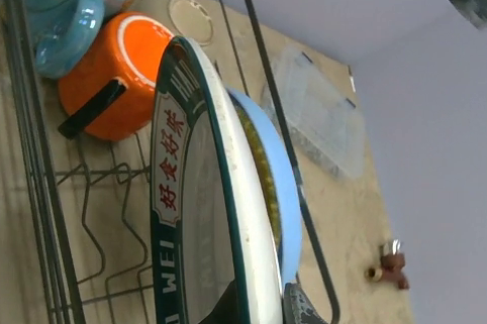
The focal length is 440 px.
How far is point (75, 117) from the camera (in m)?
0.35
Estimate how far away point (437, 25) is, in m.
0.81
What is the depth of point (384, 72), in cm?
86.4
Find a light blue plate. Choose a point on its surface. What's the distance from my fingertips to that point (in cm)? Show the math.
Where the fingertips would meet: pixel (268, 288), depth: about 14.6 cm
Light blue plate: pixel (290, 249), depth: about 31.4 cm
Ahead = object depth - fingertip depth = 31.4 - 14.6 = 16.8 cm
Right of the fingertips: about 1.3 cm
Down from the fingertips: about 1.4 cm
Distance = sqrt(ahead^2 + right^2 + down^2) = sqrt(16.8^2 + 1.3^2 + 1.4^2) = 16.9 cm
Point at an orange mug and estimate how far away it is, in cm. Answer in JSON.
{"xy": [108, 84], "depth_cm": 33.9}
